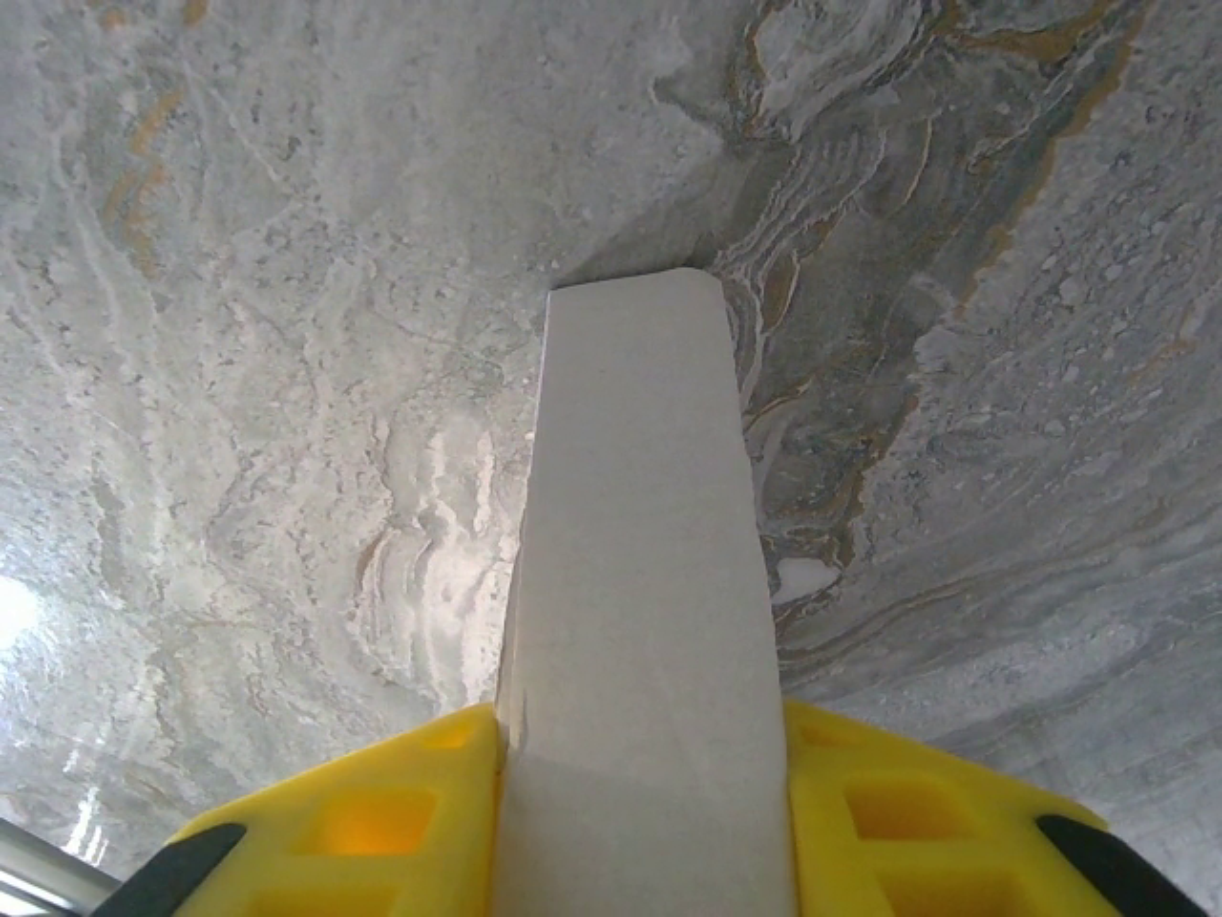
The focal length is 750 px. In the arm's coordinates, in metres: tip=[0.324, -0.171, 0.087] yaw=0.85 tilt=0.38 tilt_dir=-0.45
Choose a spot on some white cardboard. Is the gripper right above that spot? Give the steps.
White cardboard: at (638, 696)
Going straight down, the gripper lands at: (589, 363)
Error right in the picture ≈ 0.000 m
Error up in the picture ≈ 0.018 m (measured in the arm's xy plane; from this camera angle, the point appears below the landing spot)
Picture right, in the arm's axes = (cos(yaw), sin(yaw)) = (cos(0.85), sin(0.85)) = (0.660, 0.751)
Picture up, in the arm's axes = (-sin(yaw), cos(yaw)) = (-0.751, 0.660)
Move = error right × picture right + error up × picture up = 0.000 × (0.660, 0.751) + 0.018 × (-0.751, 0.660) = (-0.014, 0.012) m
Target = tip + move = (0.324, -0.171) + (-0.014, 0.012) = (0.310, -0.159) m
Distance to move = √((-0.014)² + 0.012²) = 0.018 m
Lined up (within 0.02 m)? 0.018 < 0.02, so yes
